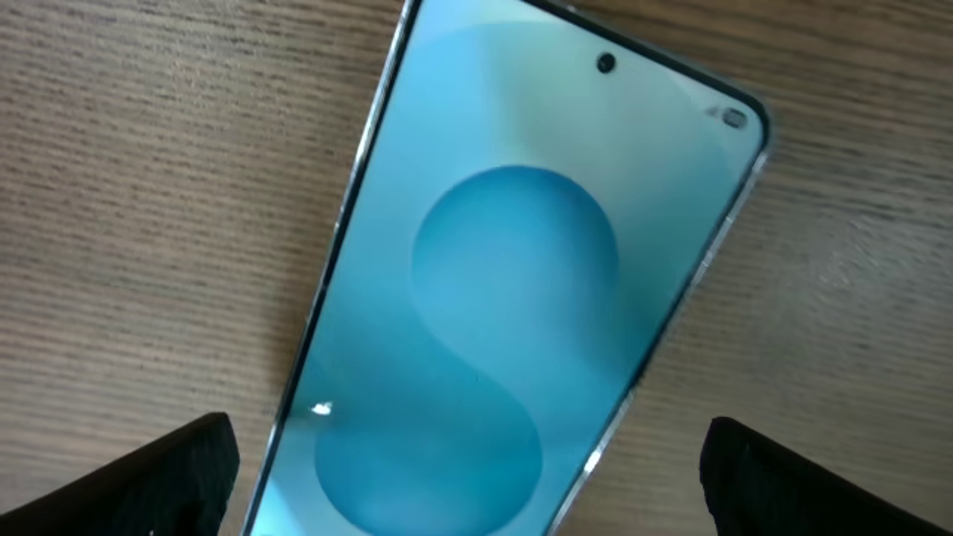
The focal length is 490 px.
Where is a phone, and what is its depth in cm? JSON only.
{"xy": [560, 154], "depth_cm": 8.9}
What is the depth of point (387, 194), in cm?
9.0
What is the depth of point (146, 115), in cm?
9.1
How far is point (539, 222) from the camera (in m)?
0.09
